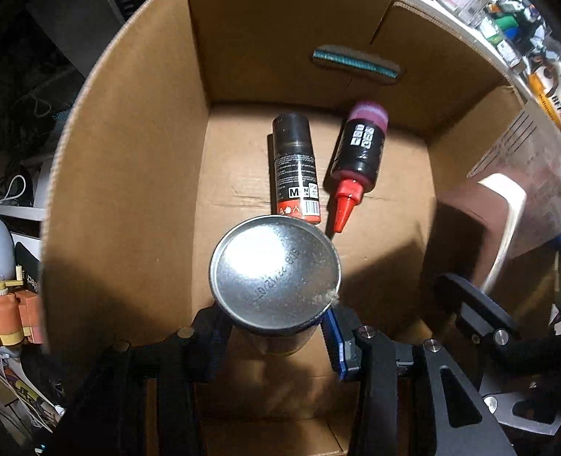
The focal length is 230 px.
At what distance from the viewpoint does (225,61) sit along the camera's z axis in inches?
5.72

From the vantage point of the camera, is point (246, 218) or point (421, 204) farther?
point (421, 204)

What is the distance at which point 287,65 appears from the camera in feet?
0.506

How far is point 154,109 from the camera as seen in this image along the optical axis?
9.0 cm

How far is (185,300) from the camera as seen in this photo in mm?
162

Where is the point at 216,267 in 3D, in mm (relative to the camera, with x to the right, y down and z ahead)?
(-21, 13, 72)

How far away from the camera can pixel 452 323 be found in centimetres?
17.3

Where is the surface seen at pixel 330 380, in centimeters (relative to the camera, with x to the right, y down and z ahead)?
(5.1, 15.2, 18.5)

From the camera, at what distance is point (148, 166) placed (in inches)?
3.72

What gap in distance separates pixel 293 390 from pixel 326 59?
298 mm

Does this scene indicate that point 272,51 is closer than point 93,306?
No

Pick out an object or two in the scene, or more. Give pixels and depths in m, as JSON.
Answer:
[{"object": "black spray can", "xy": [295, 169], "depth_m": 0.171}, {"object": "blue can", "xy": [274, 276], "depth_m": 0.072}, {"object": "black-labelled bottle", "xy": [359, 155], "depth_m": 0.173}, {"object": "cardboard box", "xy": [130, 169], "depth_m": 0.079}]

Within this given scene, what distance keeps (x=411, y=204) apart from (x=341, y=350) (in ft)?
0.660

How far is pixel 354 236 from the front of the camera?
0.667 feet

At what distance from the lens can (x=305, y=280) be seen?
0.071m

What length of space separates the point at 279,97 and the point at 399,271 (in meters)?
0.211

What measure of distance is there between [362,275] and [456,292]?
0.125 metres
